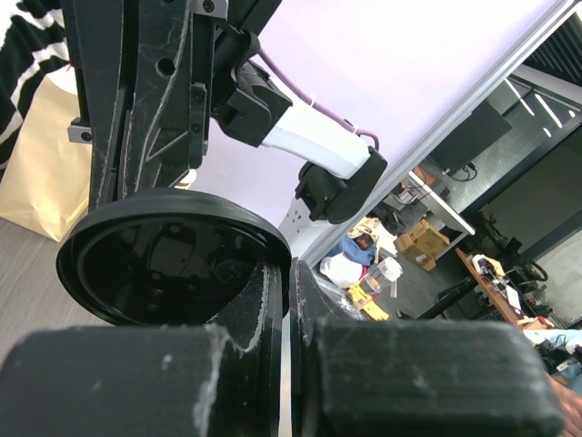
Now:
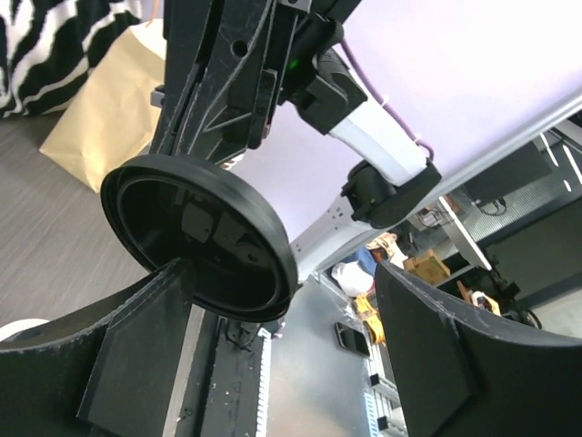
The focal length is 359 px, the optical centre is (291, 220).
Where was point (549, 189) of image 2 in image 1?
[529, 140]
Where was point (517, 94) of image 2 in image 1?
[459, 59]
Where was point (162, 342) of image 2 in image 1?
on the gripper
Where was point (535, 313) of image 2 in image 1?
[538, 264]
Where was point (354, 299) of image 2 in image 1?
[347, 289]
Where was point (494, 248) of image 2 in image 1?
[488, 207]
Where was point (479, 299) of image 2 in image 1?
[480, 262]
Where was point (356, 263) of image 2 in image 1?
[341, 255]
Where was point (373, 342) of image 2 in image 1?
hidden
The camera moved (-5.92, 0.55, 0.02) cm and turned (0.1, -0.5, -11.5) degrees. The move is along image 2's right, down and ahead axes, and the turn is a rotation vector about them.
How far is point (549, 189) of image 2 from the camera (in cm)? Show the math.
Same point in image 1: (529, 140)
Lens distortion: small
With the camera's turn undone = (529, 140) rotated by (-0.1, 0.5, 11.5) degrees = (545, 190)
Parallax in x = 545 − 549 = -4 px, too small to triangulate
Estimated depth ≈ 496.0 cm
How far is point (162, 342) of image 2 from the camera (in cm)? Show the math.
Same point in image 1: it moves with the camera, so can't triangulate
Estimated depth ≈ 10.8 cm
